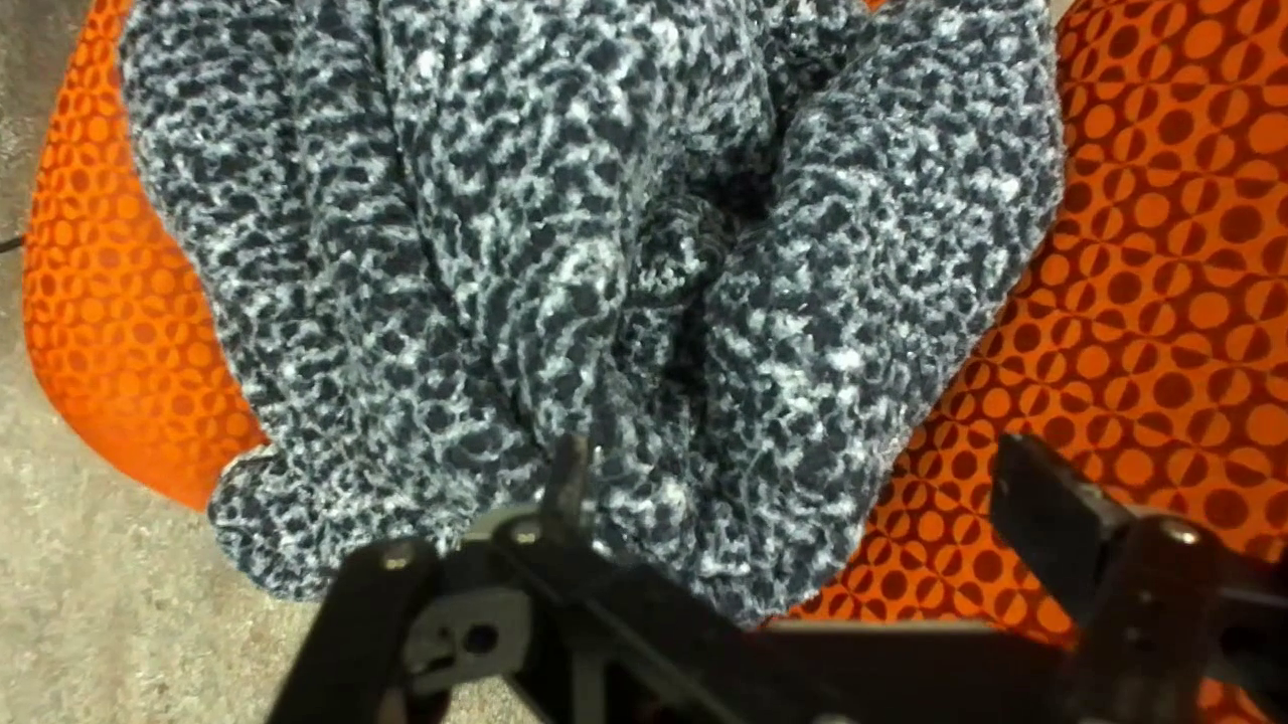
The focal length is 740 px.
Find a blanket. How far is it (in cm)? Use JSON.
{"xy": [485, 275], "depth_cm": 23.9}
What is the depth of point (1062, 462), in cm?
13.7
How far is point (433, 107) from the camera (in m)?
0.246
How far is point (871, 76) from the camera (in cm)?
28.1
